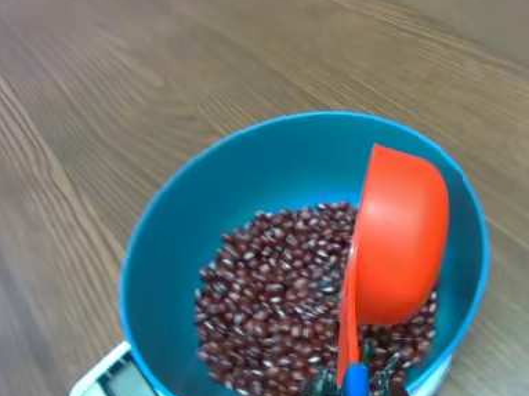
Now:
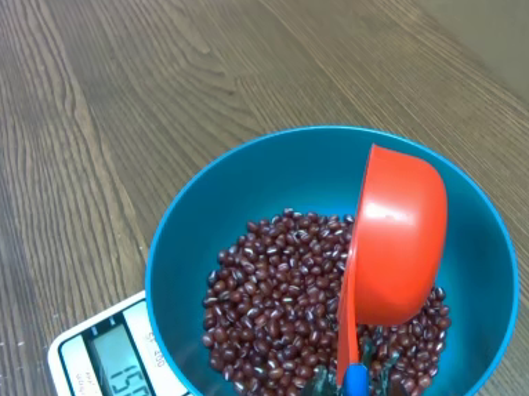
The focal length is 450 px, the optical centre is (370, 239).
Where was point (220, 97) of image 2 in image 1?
[183, 124]
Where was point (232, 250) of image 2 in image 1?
[212, 265]
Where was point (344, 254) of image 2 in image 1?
[322, 242]
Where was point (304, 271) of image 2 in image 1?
[286, 267]
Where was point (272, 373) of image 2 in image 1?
[270, 372]
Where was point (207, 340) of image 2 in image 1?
[204, 355]
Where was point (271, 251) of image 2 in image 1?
[248, 256]
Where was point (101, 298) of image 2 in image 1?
[111, 342]
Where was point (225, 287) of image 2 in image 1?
[211, 301]
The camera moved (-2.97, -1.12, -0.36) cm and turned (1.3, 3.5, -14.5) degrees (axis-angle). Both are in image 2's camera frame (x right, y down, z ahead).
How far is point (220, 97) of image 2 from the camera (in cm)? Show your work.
Same point in image 1: (183, 124)
Lens distortion: small
Without the rotation = (183, 124) rotated by (-1.3, -3.5, 14.5) degrees = (186, 85)
Parallax in x = 186 − 220 = -34 px
Pixels from centre = 186 − 370 = -184 px
Depth = (focal length × move right − pixels from centre × move ahead) ÷ parallax = (450 × (-2.97) − (-184) × (-0.36)) ÷ (-34) = (-1336.5 − 66.24) ÷ (-34) = -1402.74 ÷ (-34) = 41.3 cm
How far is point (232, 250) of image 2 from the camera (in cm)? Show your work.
Same point in image 1: (212, 265)
Lens distortion: small
Without the rotation = (212, 265) rotated by (-1.3, -3.5, 14.5) degrees = (178, 231)
Parallax in x = 178 − 232 = -54 px
Pixels from centre = 178 − 370 = -192 px
Depth = (focal length × move right − pixels from centre × move ahead) ÷ parallax = (450 × (-2.97) − (-192) × (-0.36)) ÷ (-54) = (-1336.5 − 69.12) ÷ (-54) = -1405.62 ÷ (-54) = 26.0 cm
